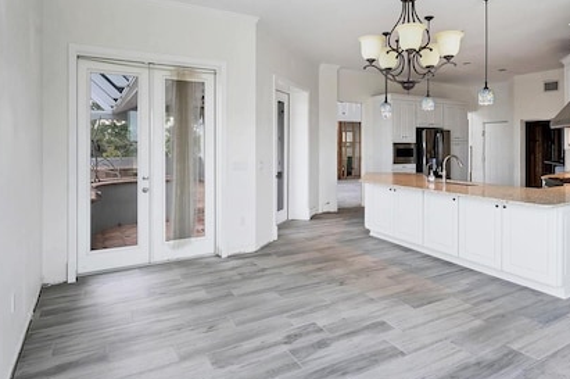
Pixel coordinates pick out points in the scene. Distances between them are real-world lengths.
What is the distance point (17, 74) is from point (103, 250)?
2.17m

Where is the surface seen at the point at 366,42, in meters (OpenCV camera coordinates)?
(0.73, -1.30, 3.21)

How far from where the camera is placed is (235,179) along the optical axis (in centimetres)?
468

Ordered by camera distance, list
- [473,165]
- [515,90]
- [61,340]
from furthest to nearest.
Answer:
[473,165]
[515,90]
[61,340]

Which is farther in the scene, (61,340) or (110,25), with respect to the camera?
(110,25)

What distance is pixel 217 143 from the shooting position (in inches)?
180

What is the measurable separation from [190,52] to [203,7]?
0.51m

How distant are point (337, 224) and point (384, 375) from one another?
418 centimetres

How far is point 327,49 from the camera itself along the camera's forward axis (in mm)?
5912

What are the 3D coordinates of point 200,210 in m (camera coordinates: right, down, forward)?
(-0.97, 0.22, 4.63)

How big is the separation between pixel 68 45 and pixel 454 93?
8.05m

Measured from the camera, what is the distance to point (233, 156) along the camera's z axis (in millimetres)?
4632

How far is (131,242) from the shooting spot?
4.37 meters

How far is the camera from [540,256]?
3.38 m

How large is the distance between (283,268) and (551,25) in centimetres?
445

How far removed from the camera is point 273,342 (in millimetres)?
2757

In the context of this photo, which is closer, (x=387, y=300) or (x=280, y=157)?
(x=387, y=300)

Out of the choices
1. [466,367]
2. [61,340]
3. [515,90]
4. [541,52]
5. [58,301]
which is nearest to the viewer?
[466,367]

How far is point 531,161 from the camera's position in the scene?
7.73m

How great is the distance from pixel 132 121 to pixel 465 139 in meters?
7.40

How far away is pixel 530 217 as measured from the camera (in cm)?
343

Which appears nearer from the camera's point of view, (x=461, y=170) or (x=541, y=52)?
(x=541, y=52)

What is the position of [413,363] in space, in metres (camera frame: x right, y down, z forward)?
(0.81, 1.05, 2.44)
